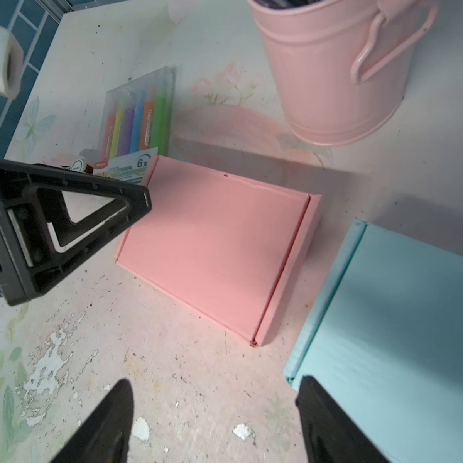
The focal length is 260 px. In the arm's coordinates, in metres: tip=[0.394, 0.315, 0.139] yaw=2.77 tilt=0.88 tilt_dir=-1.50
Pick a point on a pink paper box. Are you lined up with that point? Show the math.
Pink paper box: pixel (219, 243)
Where the gripper would land if lowered vertically: (284, 358)
Offset right in the image ≈ -0.031 m
Offset up in the image ≈ 0.078 m
Image right, in the arm's axes = (cos(yaw), sin(yaw)) = (cos(2.77), sin(2.77)) = (-0.932, 0.363)
Image up, in the arm's axes = (-sin(yaw), cos(yaw)) = (-0.363, -0.932)
Move = offset right × image right + offset up × image up = -0.031 × (-0.932, 0.363) + 0.078 × (-0.363, -0.932) = (0.001, -0.084) m
Goal = tip + move = (0.394, 0.315) + (0.001, -0.084) = (0.395, 0.231) m
Distance to move = √(0.001² + (-0.084)²) = 0.084 m
Lined up (within 0.02 m)? 0.084 ≥ 0.02, so no
